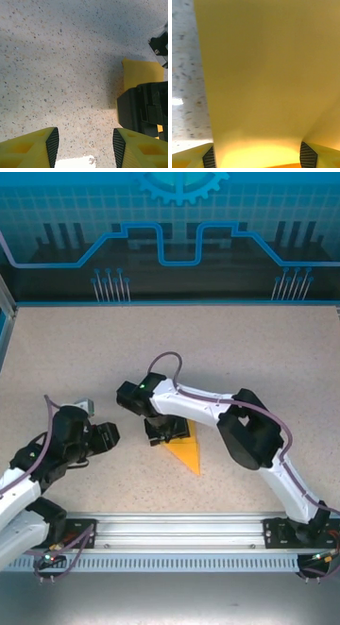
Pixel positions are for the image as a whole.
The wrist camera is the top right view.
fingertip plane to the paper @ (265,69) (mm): 15
